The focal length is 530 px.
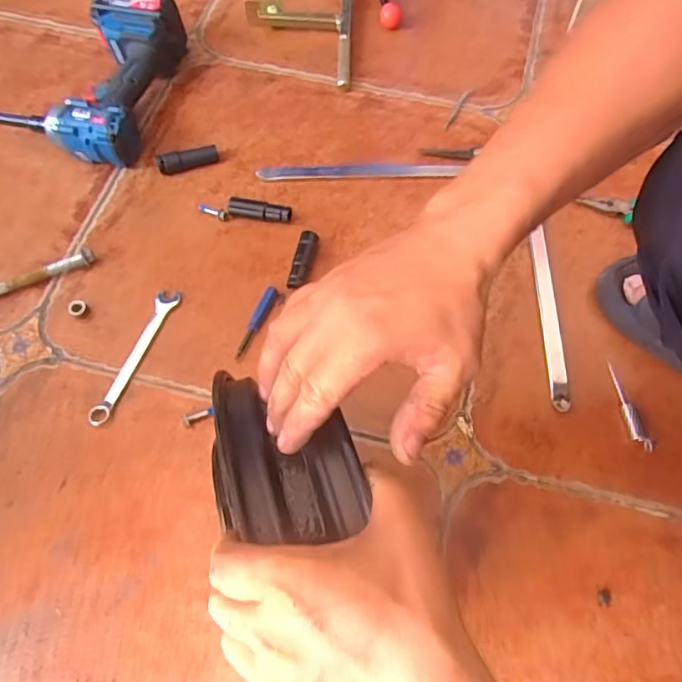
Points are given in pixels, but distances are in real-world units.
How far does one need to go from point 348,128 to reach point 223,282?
0.930 ft

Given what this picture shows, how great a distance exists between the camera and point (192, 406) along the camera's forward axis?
567 mm

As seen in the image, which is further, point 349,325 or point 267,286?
point 267,286

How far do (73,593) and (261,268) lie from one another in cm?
38.9

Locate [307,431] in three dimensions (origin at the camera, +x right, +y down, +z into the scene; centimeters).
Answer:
(-1.8, 4.8, 27.4)

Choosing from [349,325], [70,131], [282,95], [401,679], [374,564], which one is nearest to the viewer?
[401,679]

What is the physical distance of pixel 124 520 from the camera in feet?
1.695

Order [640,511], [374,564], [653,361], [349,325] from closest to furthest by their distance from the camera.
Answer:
[374,564] < [349,325] < [640,511] < [653,361]

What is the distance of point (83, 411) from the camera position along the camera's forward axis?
56.4cm

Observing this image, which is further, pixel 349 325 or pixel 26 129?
pixel 26 129

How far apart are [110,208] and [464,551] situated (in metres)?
0.576

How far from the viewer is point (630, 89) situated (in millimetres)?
253

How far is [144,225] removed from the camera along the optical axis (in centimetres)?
67.4

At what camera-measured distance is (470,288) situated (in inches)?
10.39

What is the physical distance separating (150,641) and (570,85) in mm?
534

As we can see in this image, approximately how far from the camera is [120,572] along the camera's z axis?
497mm

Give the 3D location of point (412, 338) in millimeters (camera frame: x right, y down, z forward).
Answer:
(35, -1, 256)

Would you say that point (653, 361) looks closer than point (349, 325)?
No

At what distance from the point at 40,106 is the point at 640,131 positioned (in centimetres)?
75.8

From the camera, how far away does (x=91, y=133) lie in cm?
65.5

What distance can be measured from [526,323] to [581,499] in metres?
0.196

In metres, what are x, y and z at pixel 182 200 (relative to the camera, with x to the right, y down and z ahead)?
(-0.201, -0.178, 0.687)

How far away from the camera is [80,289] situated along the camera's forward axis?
627 mm
